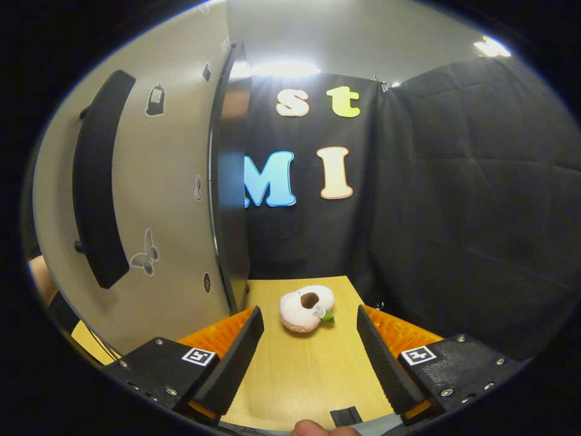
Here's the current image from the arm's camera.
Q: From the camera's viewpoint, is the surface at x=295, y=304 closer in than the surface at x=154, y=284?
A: No
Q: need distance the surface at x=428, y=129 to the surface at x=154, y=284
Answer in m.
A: Estimated: 0.998 m.
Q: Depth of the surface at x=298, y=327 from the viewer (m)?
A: Somewhere near 0.462 m.
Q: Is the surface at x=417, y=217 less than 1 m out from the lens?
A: Yes
